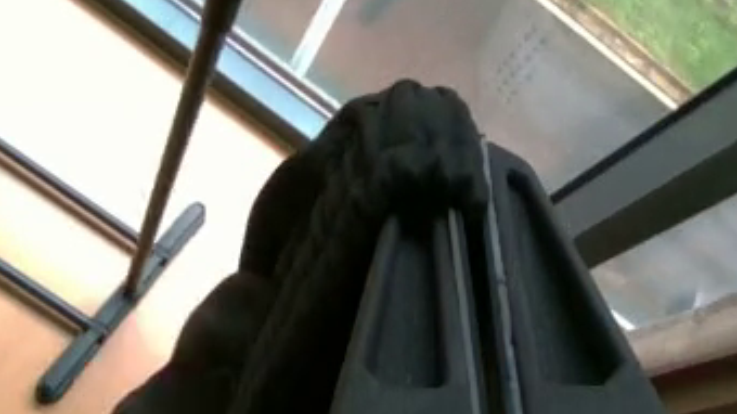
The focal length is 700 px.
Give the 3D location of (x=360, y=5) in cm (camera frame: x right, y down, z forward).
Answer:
(-1.1, -33.6, 117.0)

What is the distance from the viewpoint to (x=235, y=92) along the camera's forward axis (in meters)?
1.334

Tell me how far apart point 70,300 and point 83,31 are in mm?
502

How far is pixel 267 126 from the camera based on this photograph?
135.0 cm

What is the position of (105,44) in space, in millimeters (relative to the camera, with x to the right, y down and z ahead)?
(-477, -295, 1296)

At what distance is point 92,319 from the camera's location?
1.096 meters

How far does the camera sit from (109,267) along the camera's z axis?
3.760 ft

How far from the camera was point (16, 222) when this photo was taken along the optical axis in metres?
1.124

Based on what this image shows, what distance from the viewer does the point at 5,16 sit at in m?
1.248

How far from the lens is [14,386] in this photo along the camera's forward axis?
1.034 meters

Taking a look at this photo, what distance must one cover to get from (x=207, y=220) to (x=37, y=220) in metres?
0.263

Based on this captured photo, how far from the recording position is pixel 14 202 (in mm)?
1132

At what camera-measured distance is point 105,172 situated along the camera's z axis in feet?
3.948

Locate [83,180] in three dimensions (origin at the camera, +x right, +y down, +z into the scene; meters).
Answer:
(-0.470, -0.043, 1.186)
